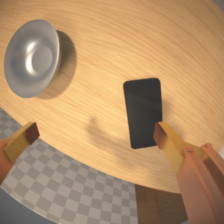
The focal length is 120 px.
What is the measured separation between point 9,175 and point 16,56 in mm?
502

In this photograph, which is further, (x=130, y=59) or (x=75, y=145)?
(x=75, y=145)

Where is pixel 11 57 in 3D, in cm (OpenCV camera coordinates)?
(-20.7, -11.2, 15.6)

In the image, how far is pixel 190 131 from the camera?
0.726 feet

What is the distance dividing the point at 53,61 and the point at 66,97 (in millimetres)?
77

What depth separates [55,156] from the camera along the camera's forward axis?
583 mm

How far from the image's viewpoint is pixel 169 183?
0.922ft

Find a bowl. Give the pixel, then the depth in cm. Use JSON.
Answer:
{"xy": [32, 58], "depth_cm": 18.7}

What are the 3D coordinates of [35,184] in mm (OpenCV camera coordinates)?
(-348, 330, 372)

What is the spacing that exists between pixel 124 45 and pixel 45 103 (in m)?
0.197

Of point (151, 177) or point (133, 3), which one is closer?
point (133, 3)

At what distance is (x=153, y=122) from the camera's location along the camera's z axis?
0.210 meters

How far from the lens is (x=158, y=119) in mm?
208

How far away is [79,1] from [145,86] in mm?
221

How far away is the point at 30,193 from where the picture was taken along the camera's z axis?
323mm

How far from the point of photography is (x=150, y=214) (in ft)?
3.154

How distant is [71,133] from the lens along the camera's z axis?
23.9 centimetres

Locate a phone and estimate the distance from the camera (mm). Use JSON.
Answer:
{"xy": [143, 110], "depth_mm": 205}

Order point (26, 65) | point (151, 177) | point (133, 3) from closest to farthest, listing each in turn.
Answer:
point (133, 3)
point (26, 65)
point (151, 177)
